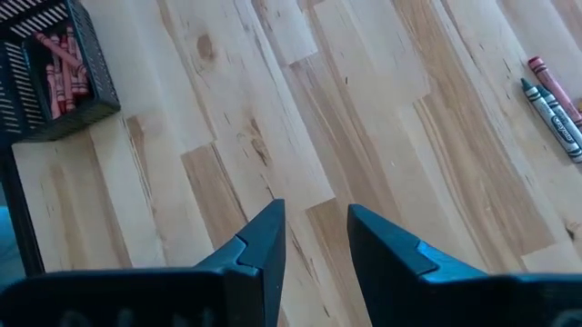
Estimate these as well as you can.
Along the direction of approach, how far does the red crayon at <536, 64> lie ahead of the tips? Report lengths in centimetres. Answer in JSON.

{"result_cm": 19.3}

left shift needed to align gripper with the red crayon at <536, 64>? Answer in JSON.

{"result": false}

Which way should I jog the tool to line it up with the grey crayon at <562, 135>, left or right? Answer in JSON.

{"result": "right"}

How far is it, along the gripper's heading, from the fingertips to the grey crayon at <562, 135>? Report lengths in centimetres. Answer in JSON.

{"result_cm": 16.0}

